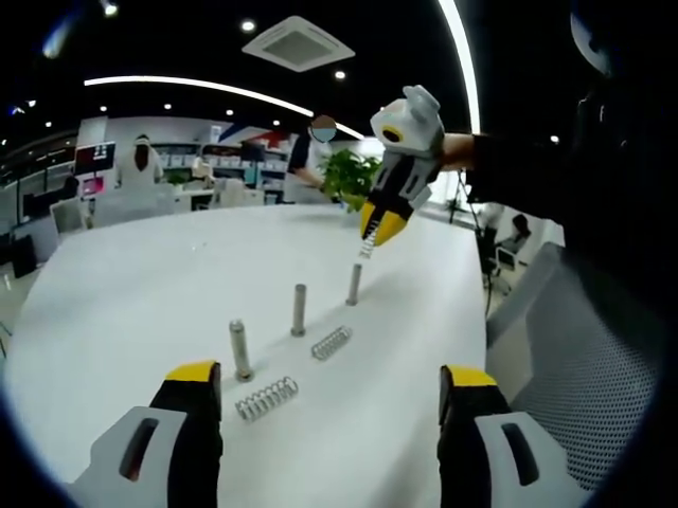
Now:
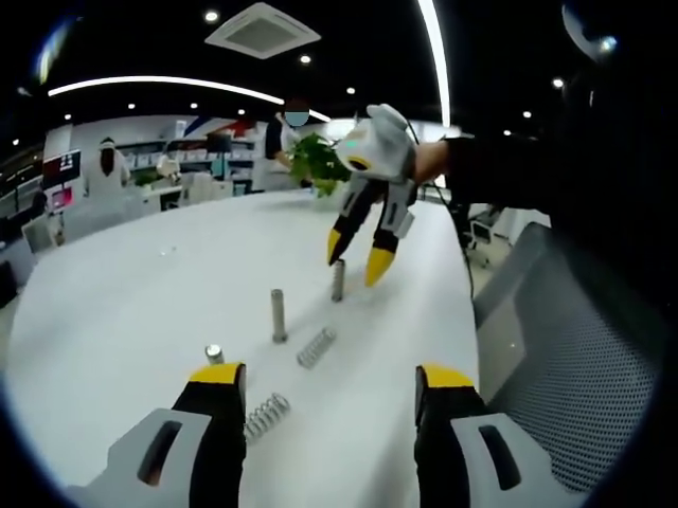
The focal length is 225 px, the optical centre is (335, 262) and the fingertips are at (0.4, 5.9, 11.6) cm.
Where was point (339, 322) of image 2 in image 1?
[354, 323]
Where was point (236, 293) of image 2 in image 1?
[260, 290]
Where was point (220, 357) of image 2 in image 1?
[242, 333]
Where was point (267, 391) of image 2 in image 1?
[279, 374]
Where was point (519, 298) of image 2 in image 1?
[531, 316]
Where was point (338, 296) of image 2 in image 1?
[353, 301]
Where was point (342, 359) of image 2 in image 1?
[356, 356]
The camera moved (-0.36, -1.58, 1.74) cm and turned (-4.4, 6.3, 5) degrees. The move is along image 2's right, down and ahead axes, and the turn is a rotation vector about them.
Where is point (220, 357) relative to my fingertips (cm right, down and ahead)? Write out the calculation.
Match in image 1: (242, 333)
Lens distortion: too large to triangulate
Depth ≈ 12.5 cm
Right of the camera ≈ -7.6 cm
Down from the camera ≈ 6.3 cm
Offset = (right, down, depth) − fingertips = (-7.6, 6.3, 12.5) − (0.4, 5.9, 11.6) = (-8.0, 0.4, 0.9) cm
Is that point where the fingertips would close? no
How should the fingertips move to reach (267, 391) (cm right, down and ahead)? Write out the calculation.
Match in image 1: (279, 374)
Lens distortion: too large to triangulate
Depth ≈ 15.8 cm
Right of the camera ≈ -5.7 cm
Down from the camera ≈ 10.7 cm
Offset = (right, down, depth) − fingertips = (-5.7, 10.7, 15.8) − (0.4, 5.9, 11.6) = (-6.1, 4.8, 4.2) cm
Is that point where the fingertips would close? no
